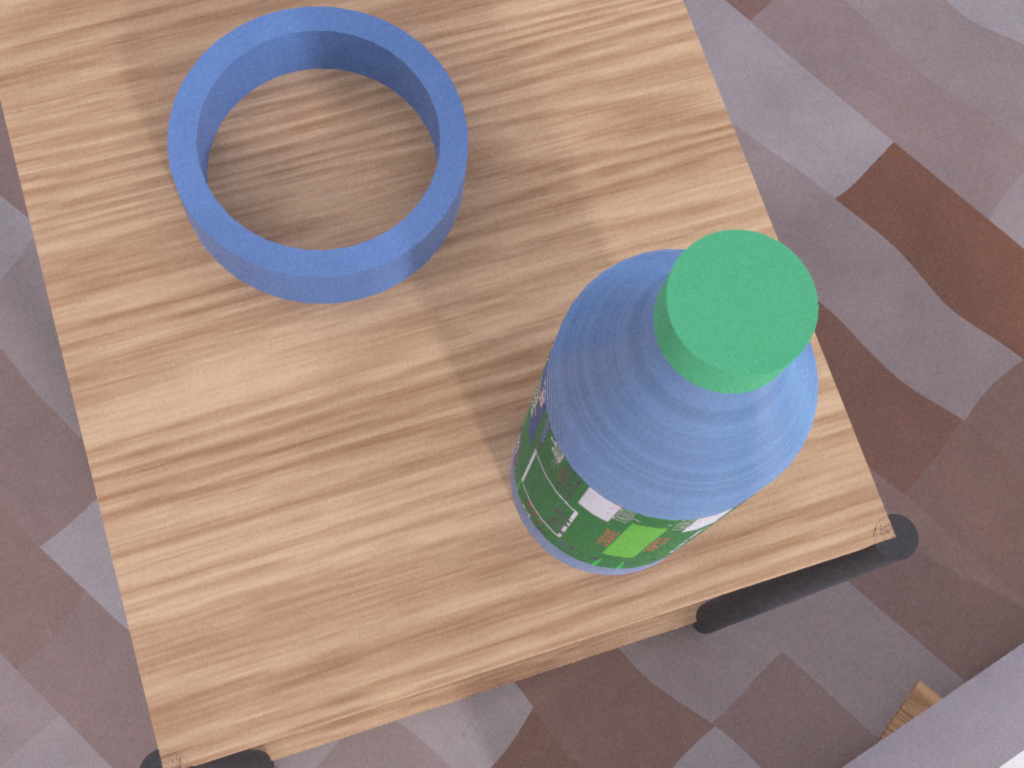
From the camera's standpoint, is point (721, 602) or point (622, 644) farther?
point (622, 644)

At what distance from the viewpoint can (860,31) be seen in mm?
766

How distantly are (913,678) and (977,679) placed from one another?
0.03 meters

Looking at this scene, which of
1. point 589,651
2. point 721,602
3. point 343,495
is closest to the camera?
point 343,495

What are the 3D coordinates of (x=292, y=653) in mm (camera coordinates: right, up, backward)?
(-65, -80, -383)

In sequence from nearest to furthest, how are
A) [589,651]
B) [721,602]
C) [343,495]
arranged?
[343,495], [721,602], [589,651]

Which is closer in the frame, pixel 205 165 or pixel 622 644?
pixel 205 165

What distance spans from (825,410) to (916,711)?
11.95 inches

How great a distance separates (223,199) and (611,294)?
18.2cm

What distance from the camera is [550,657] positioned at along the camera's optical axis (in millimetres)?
638

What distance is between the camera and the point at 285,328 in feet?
1.35

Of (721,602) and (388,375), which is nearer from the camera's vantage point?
(388,375)

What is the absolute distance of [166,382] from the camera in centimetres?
40.2

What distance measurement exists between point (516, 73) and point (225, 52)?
9.9 centimetres

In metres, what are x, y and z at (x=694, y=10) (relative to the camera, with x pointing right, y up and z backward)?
(0.108, 0.221, -0.761)

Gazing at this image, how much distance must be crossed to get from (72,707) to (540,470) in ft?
1.26

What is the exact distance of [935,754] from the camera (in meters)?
0.56

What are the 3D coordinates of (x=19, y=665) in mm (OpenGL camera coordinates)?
(-240, -137, -626)

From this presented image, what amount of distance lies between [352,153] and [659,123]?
106mm

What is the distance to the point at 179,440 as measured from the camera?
397 millimetres

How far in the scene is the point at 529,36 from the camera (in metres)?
0.45

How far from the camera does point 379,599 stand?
1.277ft

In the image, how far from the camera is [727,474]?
0.923ft
